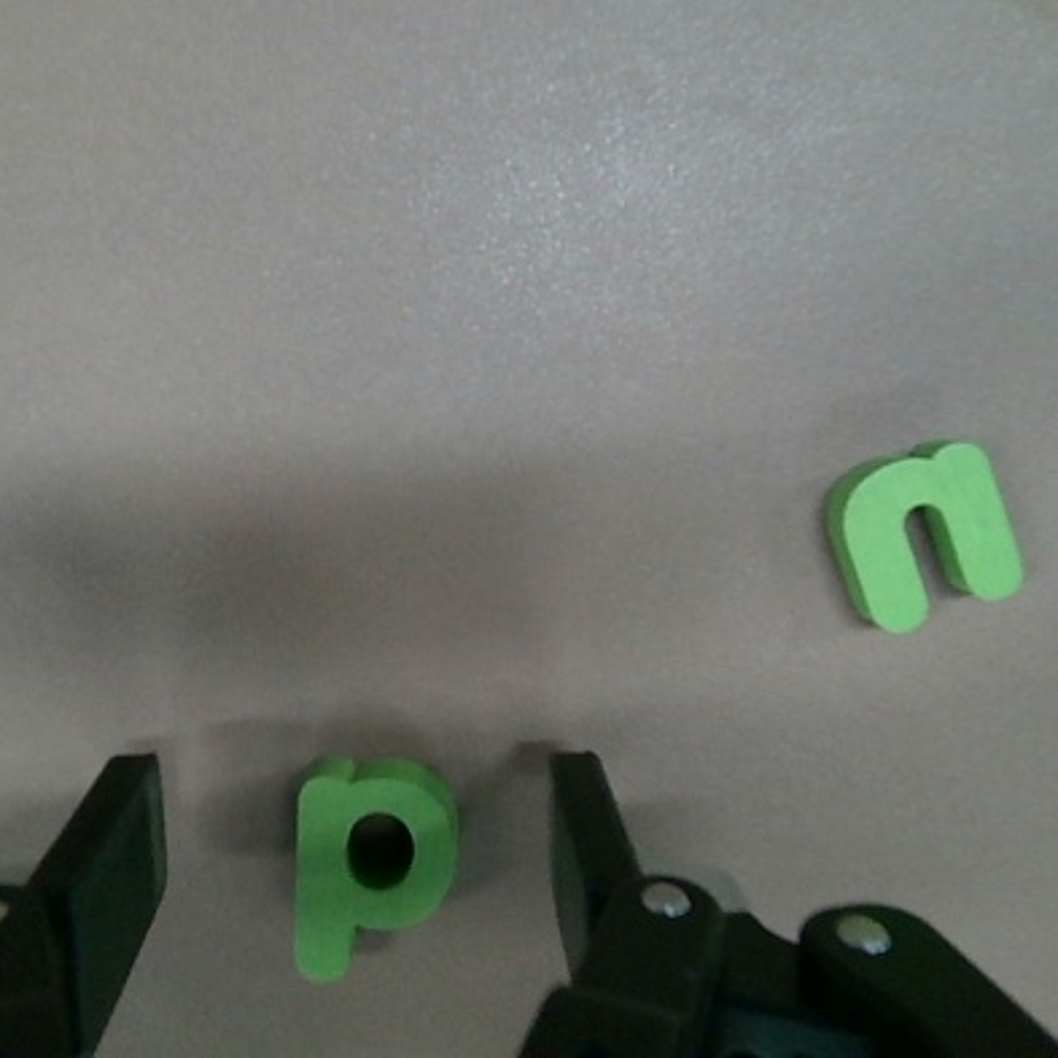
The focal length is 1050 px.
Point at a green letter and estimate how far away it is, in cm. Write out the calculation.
Location: (946, 480)
Edge pixels: (838, 564), (1004, 509)
Size in the image = √((1004 - 838)² + (564 - 509)²) = 175 px
Actual size ≈ 2.5 cm
Distance = focal length × actual size / size in the image = 1050 × 2.5 / 175 = 15.0 cm
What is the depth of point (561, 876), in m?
0.142
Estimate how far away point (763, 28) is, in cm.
15.4
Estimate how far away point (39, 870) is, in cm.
12.2
